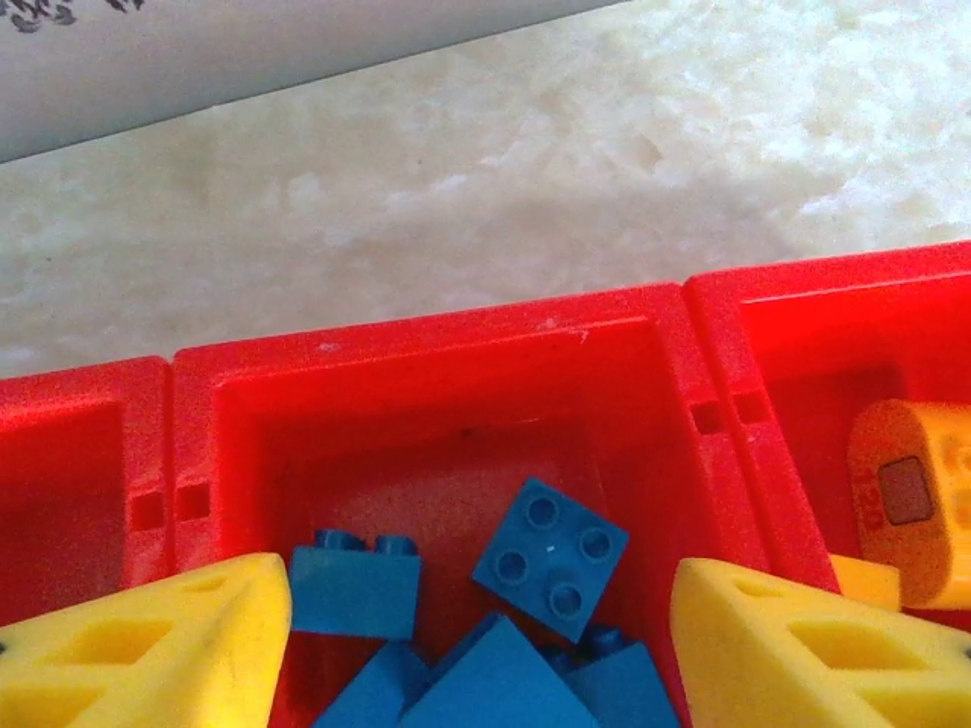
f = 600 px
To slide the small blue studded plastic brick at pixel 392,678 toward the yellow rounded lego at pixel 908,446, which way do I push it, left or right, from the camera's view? right
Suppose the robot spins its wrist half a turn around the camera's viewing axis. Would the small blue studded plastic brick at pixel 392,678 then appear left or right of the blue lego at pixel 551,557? right
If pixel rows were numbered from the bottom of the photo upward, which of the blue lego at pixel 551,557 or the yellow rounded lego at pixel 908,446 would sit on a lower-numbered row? the blue lego
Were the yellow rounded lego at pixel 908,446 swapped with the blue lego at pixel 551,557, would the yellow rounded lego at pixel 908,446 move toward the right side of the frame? no
